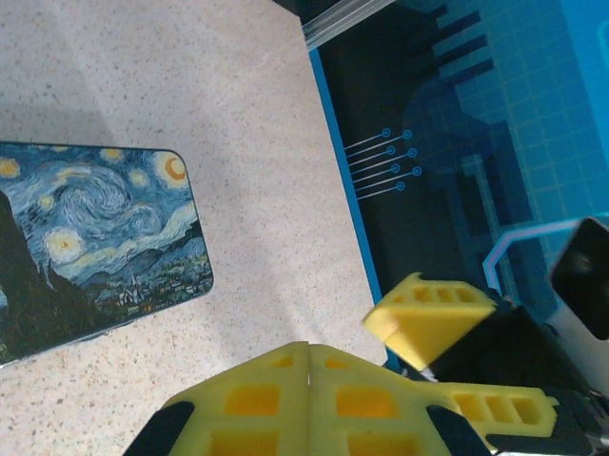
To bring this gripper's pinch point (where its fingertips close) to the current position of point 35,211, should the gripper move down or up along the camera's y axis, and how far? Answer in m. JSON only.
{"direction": "up", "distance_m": 0.044}

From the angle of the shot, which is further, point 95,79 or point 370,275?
point 370,275

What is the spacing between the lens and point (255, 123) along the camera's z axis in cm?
54.8

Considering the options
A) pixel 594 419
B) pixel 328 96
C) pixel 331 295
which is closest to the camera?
pixel 594 419

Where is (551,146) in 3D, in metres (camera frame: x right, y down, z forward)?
(0.396, -0.130, 0.588)

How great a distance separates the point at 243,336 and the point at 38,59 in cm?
33.9

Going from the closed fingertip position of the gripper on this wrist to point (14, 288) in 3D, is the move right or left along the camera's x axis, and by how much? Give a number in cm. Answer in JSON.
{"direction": "left", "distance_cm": 16.6}

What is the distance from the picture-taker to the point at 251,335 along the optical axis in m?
0.45

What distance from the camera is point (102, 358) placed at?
1.005 ft

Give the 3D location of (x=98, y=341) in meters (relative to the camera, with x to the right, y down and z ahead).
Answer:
(-0.172, 0.095, 0.307)

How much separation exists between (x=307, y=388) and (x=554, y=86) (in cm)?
69.1

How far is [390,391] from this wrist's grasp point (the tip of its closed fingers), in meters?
0.03

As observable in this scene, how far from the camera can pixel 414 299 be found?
184 mm

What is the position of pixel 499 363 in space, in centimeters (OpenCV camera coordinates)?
(9.8, 6.8, 18.5)

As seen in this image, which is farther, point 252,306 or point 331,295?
point 331,295

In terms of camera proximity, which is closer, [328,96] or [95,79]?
[95,79]

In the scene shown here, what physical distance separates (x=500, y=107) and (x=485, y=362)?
56.3cm

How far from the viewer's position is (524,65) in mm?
597

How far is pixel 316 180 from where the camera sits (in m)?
0.65

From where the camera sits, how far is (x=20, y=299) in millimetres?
209

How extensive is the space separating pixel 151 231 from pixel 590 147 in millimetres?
632

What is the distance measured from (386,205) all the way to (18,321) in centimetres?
64.5

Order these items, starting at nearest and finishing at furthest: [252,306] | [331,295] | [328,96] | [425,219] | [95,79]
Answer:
[95,79], [252,306], [331,295], [425,219], [328,96]

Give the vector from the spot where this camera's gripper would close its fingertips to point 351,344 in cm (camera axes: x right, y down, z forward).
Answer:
(7.8, 16.2, 52.9)

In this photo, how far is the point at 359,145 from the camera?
0.77 metres

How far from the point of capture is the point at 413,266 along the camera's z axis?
733 millimetres

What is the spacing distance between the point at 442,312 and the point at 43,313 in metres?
0.22
